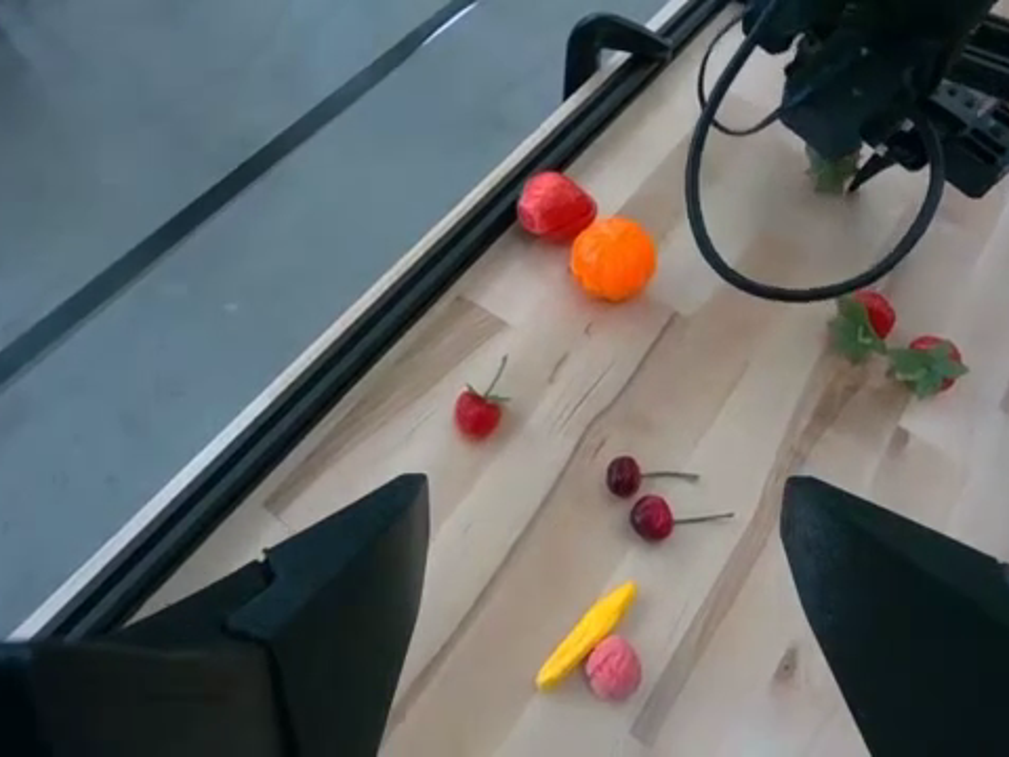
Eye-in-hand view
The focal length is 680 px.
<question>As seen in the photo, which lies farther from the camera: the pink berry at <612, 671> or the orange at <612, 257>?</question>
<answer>the orange</answer>
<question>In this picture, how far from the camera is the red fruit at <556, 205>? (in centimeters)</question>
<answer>about 42.9 cm</answer>
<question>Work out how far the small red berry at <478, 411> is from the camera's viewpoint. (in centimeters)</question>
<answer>about 37.5 cm</answer>
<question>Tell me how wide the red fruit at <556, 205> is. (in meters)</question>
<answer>about 0.045 m</answer>
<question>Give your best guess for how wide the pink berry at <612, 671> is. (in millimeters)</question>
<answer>about 27 mm</answer>
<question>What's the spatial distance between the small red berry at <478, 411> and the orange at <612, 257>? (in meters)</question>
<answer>about 0.124 m</answer>
